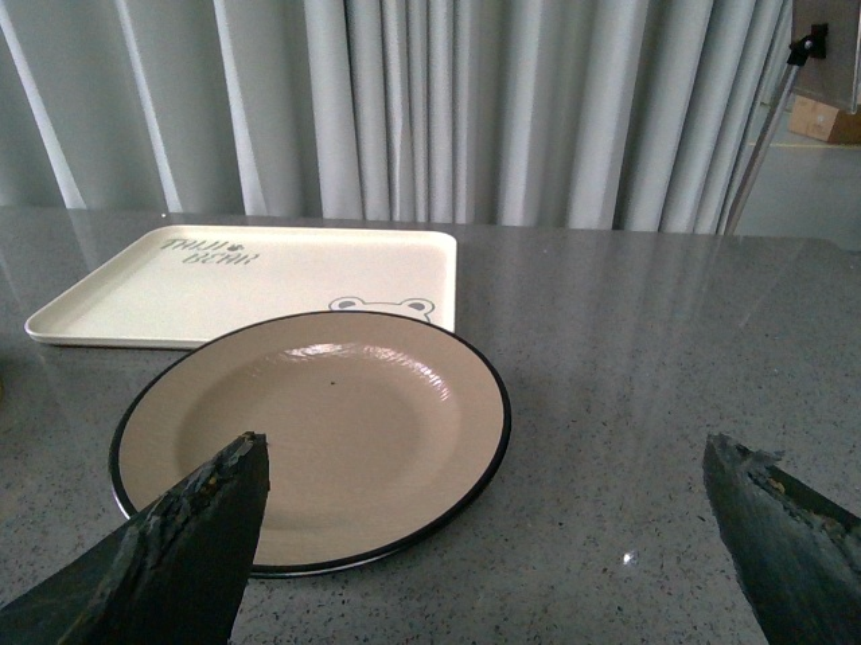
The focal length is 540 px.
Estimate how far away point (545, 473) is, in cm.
33.0
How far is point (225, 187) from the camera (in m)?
0.739
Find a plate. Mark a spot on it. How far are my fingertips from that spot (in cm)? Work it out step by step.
Where the fingertips would meet: at (473, 448), depth ≈ 10.0 cm
Plate: at (381, 413), depth ≈ 34.3 cm
Ahead = object depth - fingertip depth = 34.3 - 10.0 = 24.3 cm
Right of the fingertips ≈ -4.0 cm
Down from the fingertips ≈ 3.2 cm
Straight-line distance = √(ahead² + right² + down²) = √(24.3² + (-4.0)² + 3.2²) = 24.8 cm
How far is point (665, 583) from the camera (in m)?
0.266
